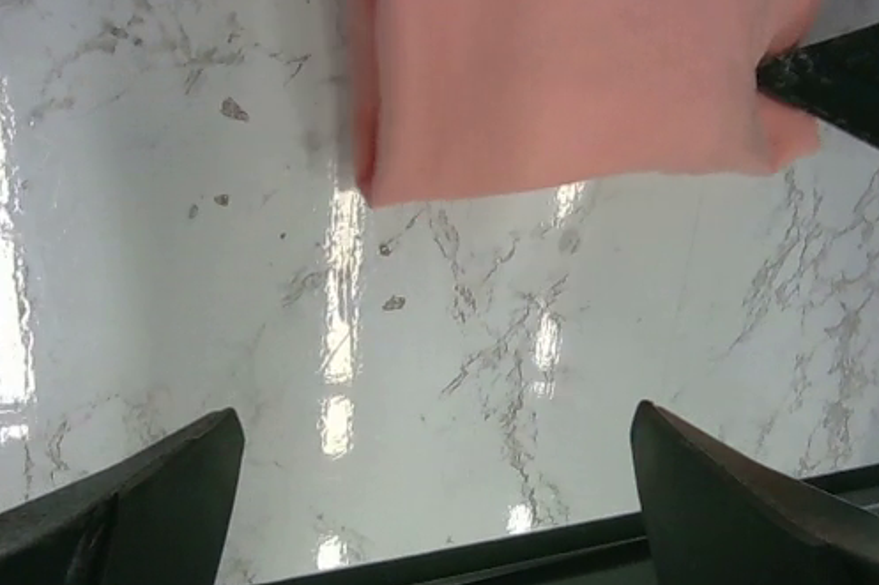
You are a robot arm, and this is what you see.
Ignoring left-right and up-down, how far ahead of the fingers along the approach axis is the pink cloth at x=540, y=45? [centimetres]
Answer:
16.4 cm
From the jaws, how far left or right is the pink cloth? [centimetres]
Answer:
3.9 cm right
